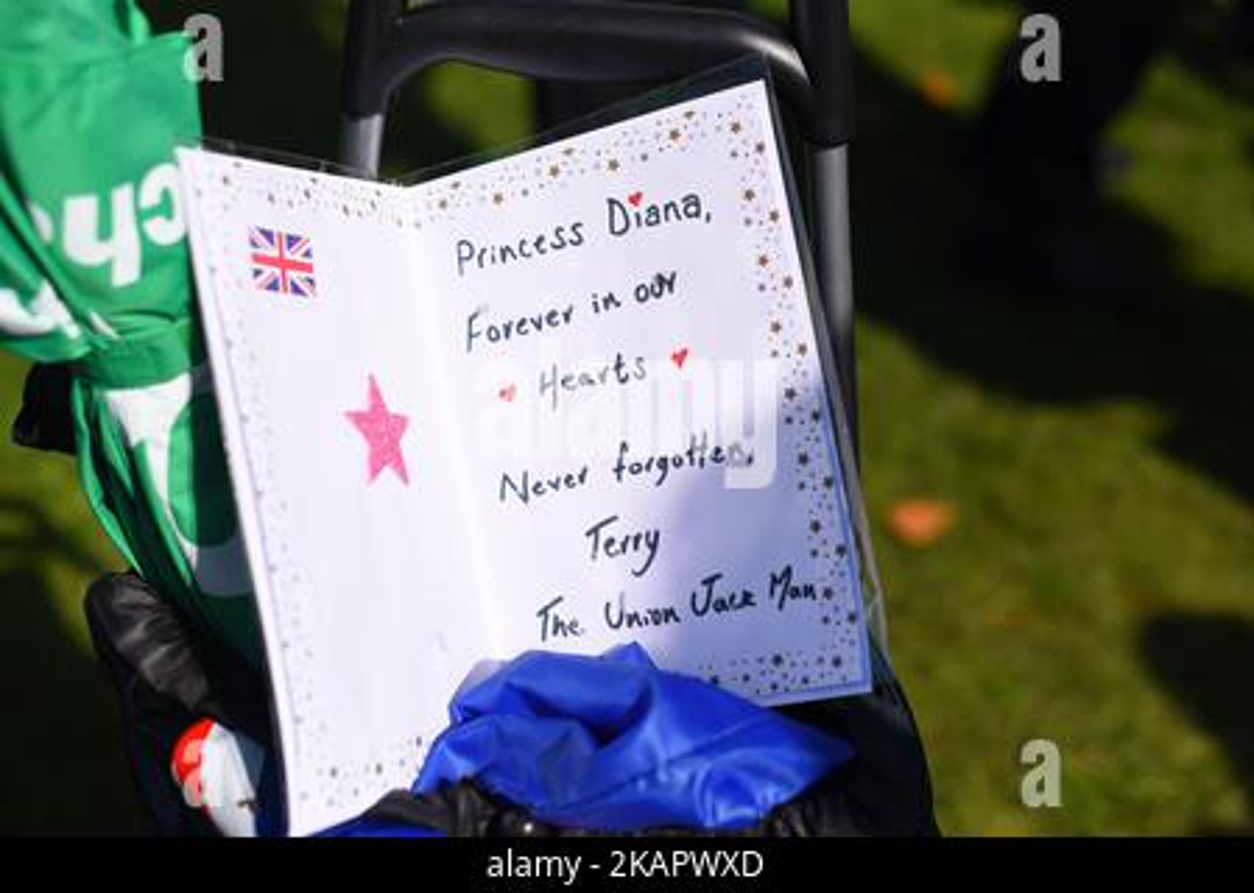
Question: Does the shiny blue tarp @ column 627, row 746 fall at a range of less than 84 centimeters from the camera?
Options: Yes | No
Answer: No

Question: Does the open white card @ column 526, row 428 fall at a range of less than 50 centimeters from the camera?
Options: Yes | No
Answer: No

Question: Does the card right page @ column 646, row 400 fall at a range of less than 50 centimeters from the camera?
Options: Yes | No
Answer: No

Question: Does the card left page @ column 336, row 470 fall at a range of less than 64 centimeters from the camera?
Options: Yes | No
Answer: No

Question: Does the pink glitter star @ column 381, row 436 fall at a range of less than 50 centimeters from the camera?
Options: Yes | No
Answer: No

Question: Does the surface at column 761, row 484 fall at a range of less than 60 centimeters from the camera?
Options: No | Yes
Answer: No

